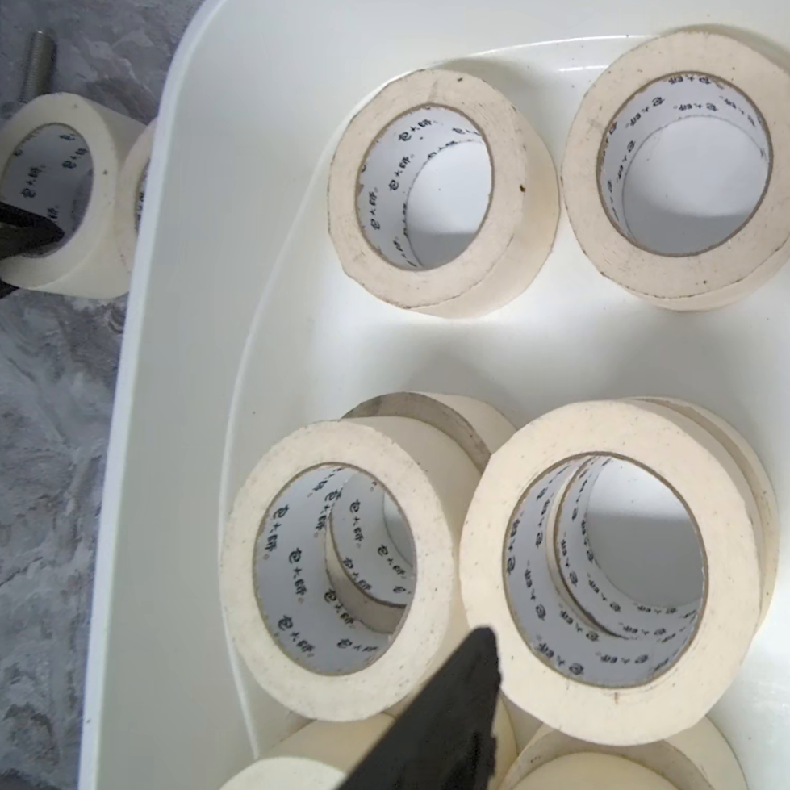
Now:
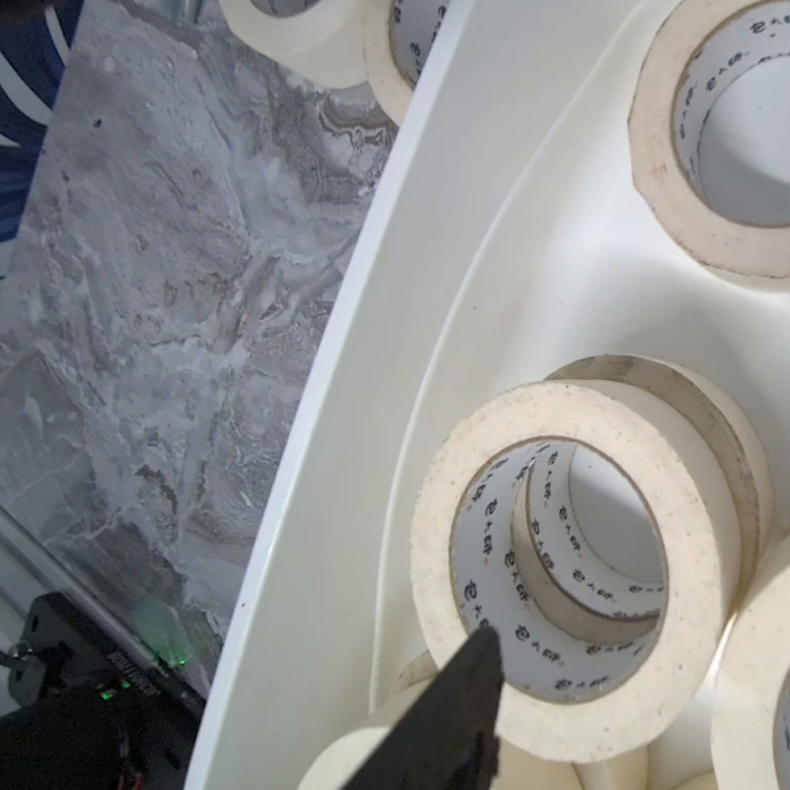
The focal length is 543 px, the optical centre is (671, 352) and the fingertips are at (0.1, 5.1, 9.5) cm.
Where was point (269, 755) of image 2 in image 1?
out of view
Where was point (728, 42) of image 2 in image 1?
[387, 153]
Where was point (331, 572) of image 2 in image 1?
[178, 676]
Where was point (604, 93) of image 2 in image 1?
[316, 219]
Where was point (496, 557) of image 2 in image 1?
[314, 596]
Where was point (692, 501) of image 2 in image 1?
[410, 466]
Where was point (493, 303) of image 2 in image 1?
[274, 405]
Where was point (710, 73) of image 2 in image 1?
[386, 178]
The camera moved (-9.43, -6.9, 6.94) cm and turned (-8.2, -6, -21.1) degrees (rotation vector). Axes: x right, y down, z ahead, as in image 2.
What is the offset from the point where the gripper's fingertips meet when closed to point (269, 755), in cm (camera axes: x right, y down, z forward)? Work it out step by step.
Same point in image 1: out of view, so can't triangulate
Depth by eye ≈ 22.3 cm
Right of the camera ≈ -16.6 cm
Down from the camera ≈ 15.5 cm
From the fingertips = (right, down, depth) − fingertips = (-16.6, 15.5, 22.3) − (0.1, 5.1, 9.5) = (-16.7, 10.4, 12.8) cm
Between the fingers? no
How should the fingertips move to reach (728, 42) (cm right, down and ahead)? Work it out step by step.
Same point in image 1: (387, 153)
Lens distortion: small
Corrected for the turn = (387, 153) rotated by (8.2, 6, 21.1) degrees = (542, -13)
Disparity in x = 542 − 728 = -186 px
Pixels from centre = 542 − 671 = -129 px
Depth = (focal length × move right − pixels from centre × move ahead) ÷ disparity = (543 × (-9.43) − (-129) × 6.94) ÷ (-186) = (-5120.49 − (-895.26)) ÷ (-186) = -4225.23 ÷ (-186) = 22.7 cm
Right of the camera ≈ 2.4 cm
Down from the camera ≈ -12.1 cm
From the fingertips = (right, down, depth) − fingertips = (2.4, -12.1, 22.7) − (0.1, 5.1, 9.5) = (2.3, -17.2, 13.2) cm
Between the fingers? no
